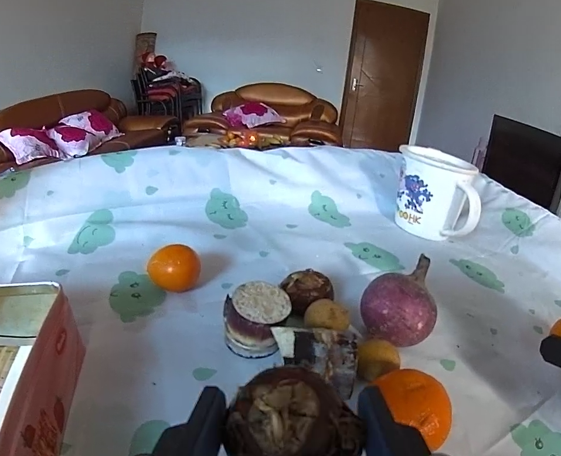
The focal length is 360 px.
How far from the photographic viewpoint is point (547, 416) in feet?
0.532

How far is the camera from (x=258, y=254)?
31.7cm

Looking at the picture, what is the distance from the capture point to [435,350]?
219mm

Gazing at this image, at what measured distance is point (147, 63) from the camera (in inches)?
146.54

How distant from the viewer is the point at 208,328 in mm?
224

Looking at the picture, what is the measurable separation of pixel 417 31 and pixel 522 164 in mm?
3094

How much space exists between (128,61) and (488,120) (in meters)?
3.883

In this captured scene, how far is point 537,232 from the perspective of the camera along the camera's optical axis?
388 millimetres

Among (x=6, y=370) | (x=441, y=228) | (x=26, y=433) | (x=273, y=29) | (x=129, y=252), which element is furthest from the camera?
(x=273, y=29)

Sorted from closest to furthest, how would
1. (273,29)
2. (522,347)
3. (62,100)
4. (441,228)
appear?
(522,347) → (441,228) → (62,100) → (273,29)

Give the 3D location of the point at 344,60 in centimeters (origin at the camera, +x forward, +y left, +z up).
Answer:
(391.5, -72.4, 203.7)

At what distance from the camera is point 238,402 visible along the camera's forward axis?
9.8 centimetres

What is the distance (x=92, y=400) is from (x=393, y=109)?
4483 millimetres

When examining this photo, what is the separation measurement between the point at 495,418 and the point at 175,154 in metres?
0.406

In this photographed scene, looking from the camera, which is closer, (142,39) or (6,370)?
(6,370)

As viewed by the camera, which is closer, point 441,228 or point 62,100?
point 441,228

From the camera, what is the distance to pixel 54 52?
2.566 meters

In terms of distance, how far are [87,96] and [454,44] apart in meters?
3.576

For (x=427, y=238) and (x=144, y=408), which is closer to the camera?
(x=144, y=408)

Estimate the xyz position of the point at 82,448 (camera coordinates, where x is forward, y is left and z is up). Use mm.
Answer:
(131, 99, -101)

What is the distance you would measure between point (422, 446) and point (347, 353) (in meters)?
0.094

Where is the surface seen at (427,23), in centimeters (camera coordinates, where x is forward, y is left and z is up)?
(361.3, -170.0, 260.3)

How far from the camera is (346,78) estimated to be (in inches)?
158.04
